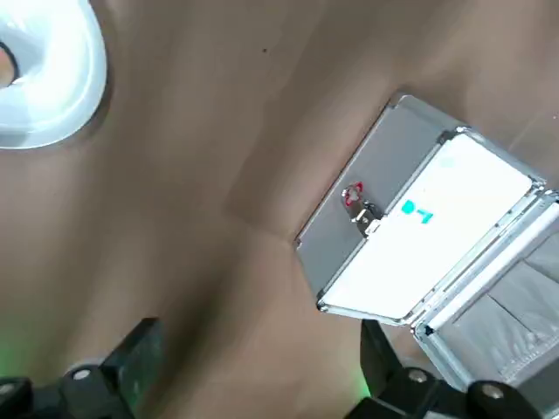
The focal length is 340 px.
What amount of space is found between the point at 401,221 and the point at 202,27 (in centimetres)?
27.1

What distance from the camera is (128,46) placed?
12.09 inches

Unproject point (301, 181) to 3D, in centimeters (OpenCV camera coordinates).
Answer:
(2.7, -4.3, 43.5)

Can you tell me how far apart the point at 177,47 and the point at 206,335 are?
0.440 m

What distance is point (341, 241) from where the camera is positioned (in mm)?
391

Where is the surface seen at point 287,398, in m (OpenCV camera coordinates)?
(0.015, 0.415, 0.757)

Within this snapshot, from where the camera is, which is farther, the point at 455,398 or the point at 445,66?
the point at 445,66

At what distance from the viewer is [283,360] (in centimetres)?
66.5

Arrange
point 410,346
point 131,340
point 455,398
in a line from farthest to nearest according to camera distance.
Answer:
point 410,346 > point 131,340 > point 455,398

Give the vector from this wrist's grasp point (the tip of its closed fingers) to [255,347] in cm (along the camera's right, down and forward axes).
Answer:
(-3.8, 19.4, 46.2)

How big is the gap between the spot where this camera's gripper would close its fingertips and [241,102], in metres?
0.268

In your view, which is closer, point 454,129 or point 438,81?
point 454,129

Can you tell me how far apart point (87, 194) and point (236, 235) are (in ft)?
0.603

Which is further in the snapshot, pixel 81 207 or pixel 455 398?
pixel 81 207

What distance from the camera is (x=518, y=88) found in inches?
16.91

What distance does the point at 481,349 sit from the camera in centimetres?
41.1

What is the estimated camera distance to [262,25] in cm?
32.3

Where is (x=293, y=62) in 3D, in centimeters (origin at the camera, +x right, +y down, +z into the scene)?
(1.3, -15.7, 34.9)

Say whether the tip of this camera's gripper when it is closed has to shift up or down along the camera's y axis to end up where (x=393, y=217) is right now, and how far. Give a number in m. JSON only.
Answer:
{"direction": "up", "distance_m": 0.047}

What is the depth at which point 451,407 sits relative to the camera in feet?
0.299

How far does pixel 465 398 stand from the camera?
93 millimetres

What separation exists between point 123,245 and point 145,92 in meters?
0.199

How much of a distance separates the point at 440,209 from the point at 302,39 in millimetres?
225

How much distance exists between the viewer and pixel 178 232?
17.19 inches

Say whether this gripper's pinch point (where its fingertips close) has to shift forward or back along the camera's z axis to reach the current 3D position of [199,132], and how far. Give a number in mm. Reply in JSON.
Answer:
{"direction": "forward", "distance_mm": 212}

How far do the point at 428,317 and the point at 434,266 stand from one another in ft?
0.282

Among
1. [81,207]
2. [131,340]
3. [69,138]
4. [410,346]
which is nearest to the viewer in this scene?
[131,340]
